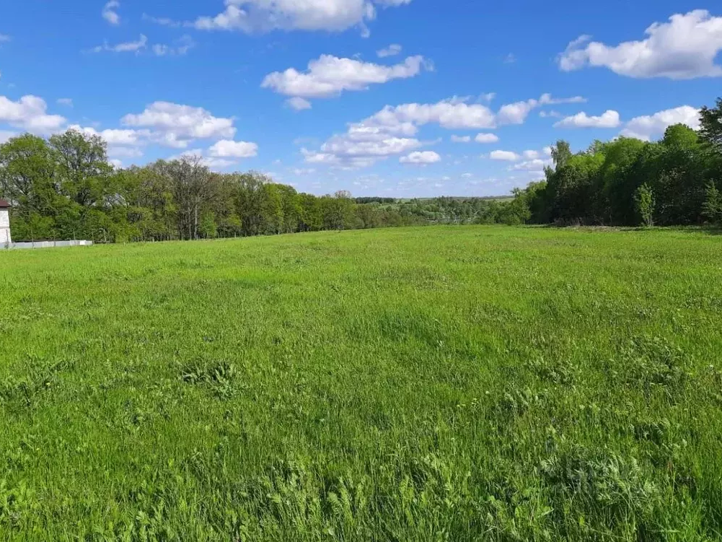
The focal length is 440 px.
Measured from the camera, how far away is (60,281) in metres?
15.3

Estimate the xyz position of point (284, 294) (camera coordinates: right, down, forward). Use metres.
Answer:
(-1.98, 0.62, 11.51)

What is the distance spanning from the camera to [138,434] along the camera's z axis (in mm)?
4261

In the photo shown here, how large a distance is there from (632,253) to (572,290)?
10.2m

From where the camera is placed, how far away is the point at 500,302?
9455 millimetres

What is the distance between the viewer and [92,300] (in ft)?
37.9

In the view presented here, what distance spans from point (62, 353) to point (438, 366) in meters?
5.81

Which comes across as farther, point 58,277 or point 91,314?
point 58,277

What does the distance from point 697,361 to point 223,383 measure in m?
5.87

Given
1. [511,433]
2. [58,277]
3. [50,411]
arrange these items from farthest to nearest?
[58,277] > [50,411] > [511,433]

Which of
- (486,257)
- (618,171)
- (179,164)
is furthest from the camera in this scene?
(179,164)

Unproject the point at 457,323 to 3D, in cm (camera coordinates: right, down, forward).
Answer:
(168, 92, 774)

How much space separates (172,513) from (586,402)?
390 cm

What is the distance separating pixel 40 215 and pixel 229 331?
74457mm

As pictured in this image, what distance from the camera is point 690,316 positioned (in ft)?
25.3

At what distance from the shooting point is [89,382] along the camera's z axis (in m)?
5.70

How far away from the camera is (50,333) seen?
825cm

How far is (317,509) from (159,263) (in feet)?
66.2

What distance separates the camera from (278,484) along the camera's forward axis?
3.27 meters

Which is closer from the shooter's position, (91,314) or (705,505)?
(705,505)

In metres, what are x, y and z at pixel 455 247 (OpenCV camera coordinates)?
(5.76, -1.45, 27.13)

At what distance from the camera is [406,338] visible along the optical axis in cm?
722

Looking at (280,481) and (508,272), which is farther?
(508,272)
